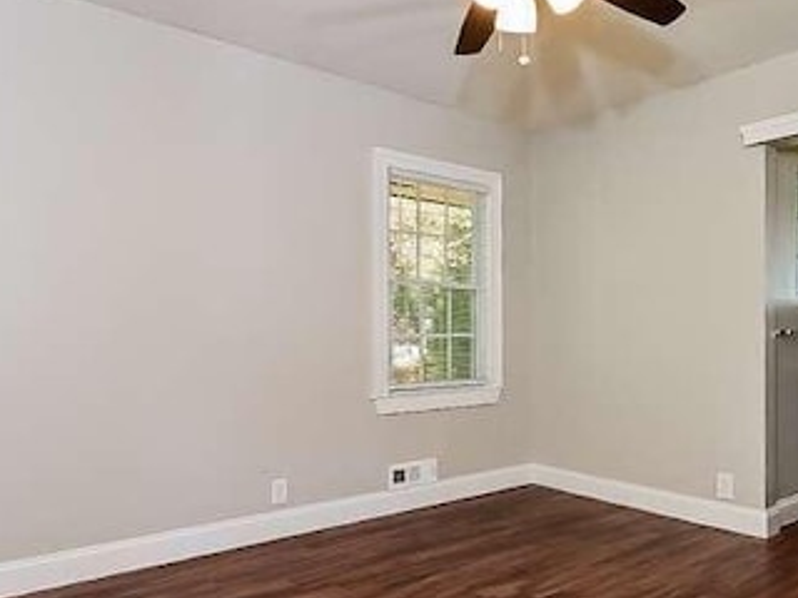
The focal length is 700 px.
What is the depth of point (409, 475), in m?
4.430
